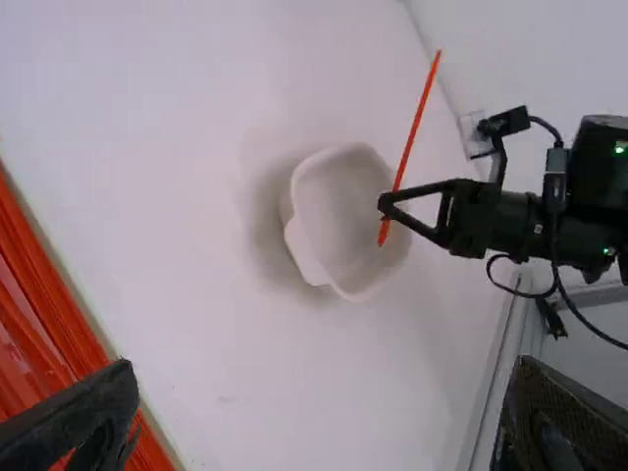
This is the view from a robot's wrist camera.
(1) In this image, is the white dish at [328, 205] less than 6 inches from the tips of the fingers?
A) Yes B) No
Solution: B
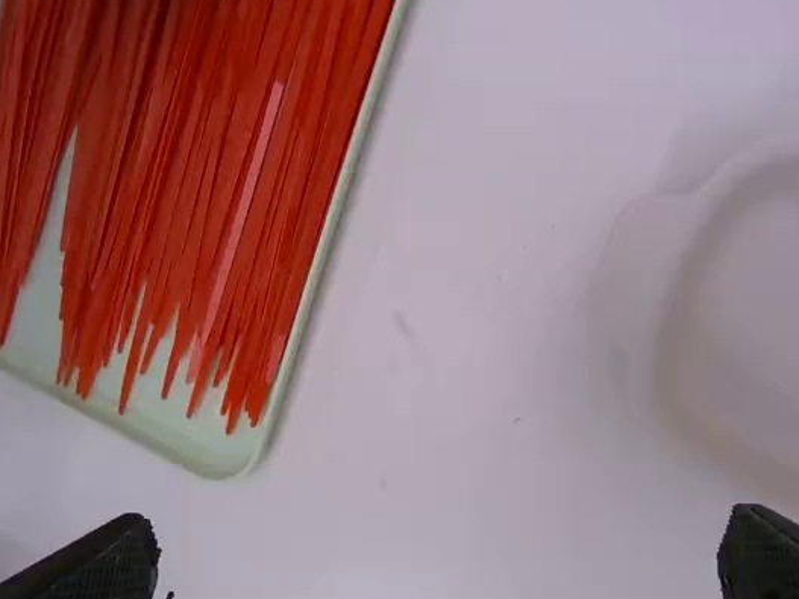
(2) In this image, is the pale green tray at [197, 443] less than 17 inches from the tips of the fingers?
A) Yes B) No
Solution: A
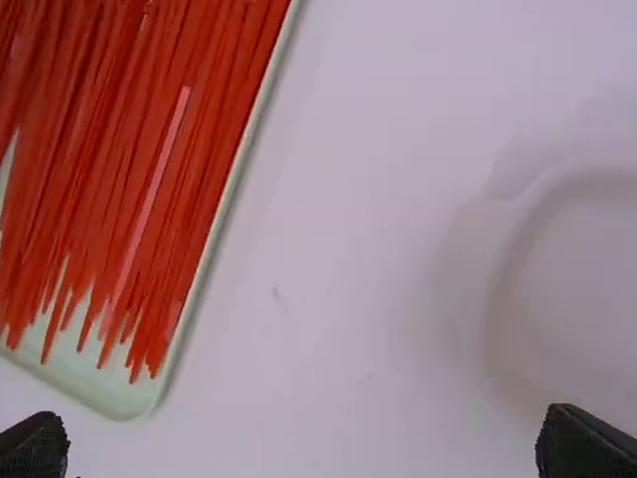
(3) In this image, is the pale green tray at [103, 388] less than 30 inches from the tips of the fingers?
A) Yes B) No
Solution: A
